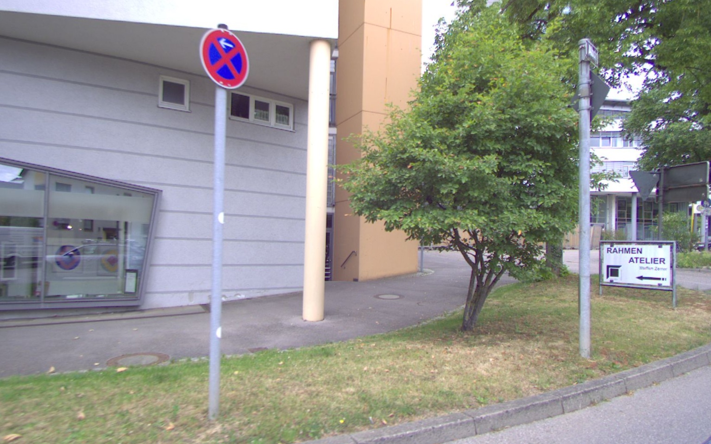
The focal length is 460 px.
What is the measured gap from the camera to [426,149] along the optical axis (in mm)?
5266

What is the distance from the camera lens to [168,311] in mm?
9189

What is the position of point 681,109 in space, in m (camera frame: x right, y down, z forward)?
(16.02, -5.35, 23.86)

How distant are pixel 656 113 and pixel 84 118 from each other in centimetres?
2222

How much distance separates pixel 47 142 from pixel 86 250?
3.39 meters

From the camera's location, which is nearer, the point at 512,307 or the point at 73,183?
the point at 512,307

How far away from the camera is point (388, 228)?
6240 mm

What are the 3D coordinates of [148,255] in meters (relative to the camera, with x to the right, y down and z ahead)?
(-4.35, 0.67, 9.43)

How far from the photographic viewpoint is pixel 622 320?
7.03 m

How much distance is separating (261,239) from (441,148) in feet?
22.0

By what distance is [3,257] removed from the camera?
10482 mm

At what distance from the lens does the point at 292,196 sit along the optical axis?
11916 mm

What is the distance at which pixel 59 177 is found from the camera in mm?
8898

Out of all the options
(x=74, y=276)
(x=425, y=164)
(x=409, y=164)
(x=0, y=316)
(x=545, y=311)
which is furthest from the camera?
(x=74, y=276)

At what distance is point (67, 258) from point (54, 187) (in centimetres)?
302

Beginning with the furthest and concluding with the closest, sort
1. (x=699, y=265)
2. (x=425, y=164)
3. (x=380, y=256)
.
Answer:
(x=699, y=265) → (x=380, y=256) → (x=425, y=164)

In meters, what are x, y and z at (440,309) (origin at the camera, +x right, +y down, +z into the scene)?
(1.70, 1.69, 9.30)

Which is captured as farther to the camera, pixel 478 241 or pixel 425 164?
pixel 478 241

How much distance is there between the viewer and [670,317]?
7.39 metres

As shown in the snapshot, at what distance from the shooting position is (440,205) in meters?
5.99

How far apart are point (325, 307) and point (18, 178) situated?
6.49 m

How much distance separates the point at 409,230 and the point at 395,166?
3.51 feet

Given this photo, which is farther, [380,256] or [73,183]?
[380,256]
